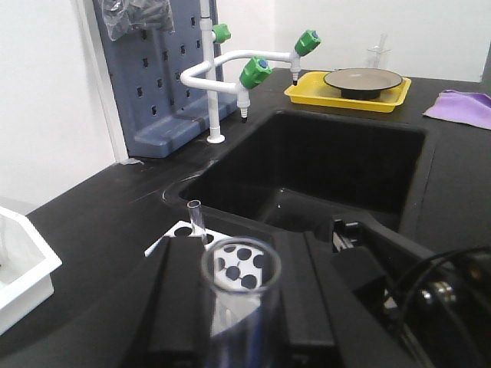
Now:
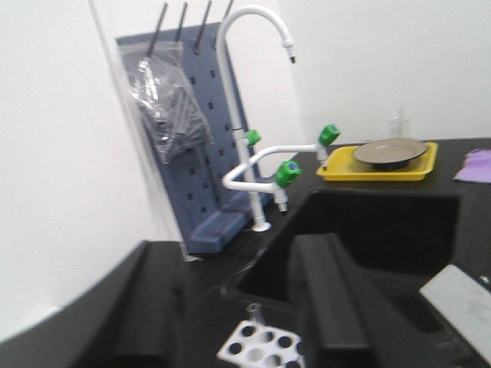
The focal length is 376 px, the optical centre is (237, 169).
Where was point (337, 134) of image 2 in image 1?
[317, 43]
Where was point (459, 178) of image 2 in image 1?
[428, 114]
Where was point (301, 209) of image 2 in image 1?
[260, 127]
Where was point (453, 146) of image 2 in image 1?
[427, 84]
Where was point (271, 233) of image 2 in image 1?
[225, 146]
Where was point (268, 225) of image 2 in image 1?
[223, 138]
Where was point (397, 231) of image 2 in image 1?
[354, 161]
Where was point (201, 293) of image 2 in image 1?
[139, 195]
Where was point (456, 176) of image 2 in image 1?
[425, 112]
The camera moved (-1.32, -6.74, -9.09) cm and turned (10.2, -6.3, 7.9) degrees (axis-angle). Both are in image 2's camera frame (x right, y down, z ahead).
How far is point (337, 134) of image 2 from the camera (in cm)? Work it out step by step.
Same point in image 1: (317, 43)
Lens distortion: small
Corrected for the turn = (317, 43) rotated by (-10.2, 6.3, -7.9) degrees = (343, 99)
Parallax in y = 99 - 134 = -35 px
Pixels from centre = 99 - 169 = -70 px
Depth = (focal length * move down - pixels from centre * move ahead) / parallax = (376 * (-6.74) - (-70) * (-9.09)) / (-35) = (-2534.24 - 636.3) / (-35) = -3170.54 / (-35) = 90.6 cm
